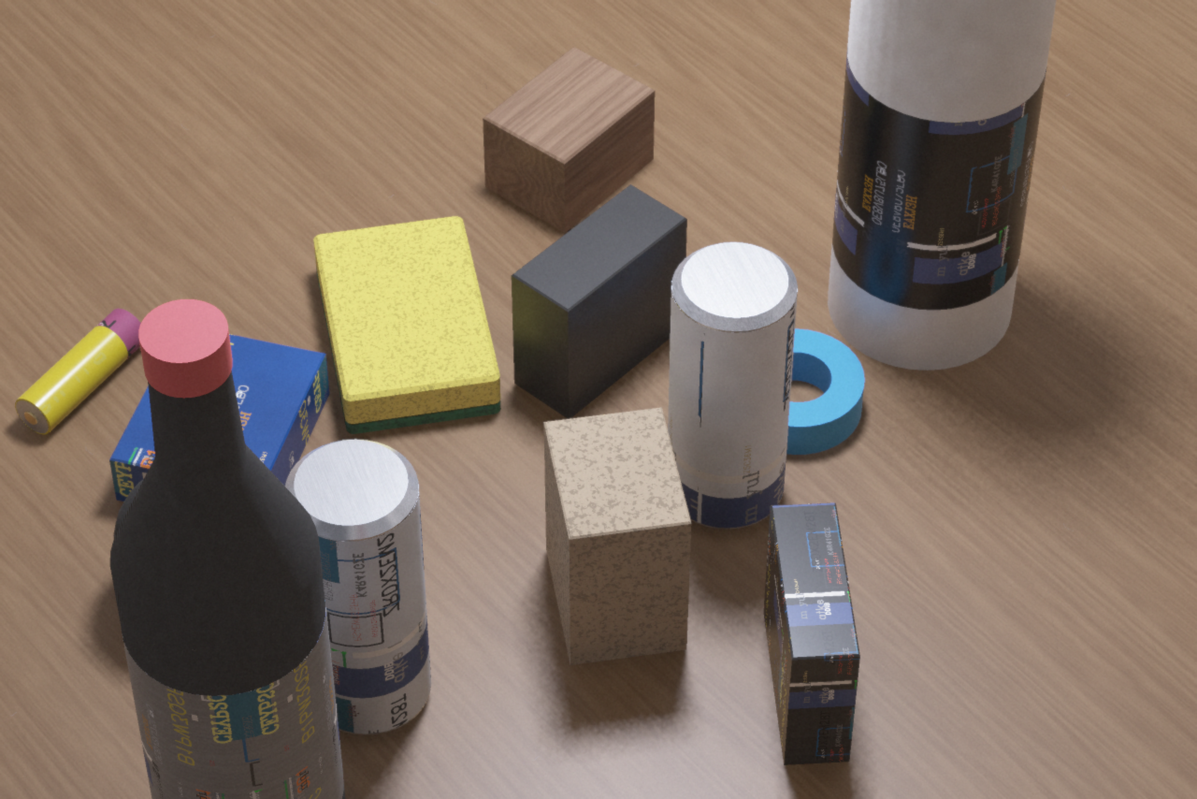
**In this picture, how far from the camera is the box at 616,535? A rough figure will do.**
1.2 m

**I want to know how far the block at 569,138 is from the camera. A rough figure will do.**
1.5 m

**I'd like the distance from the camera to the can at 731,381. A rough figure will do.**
1.3 m

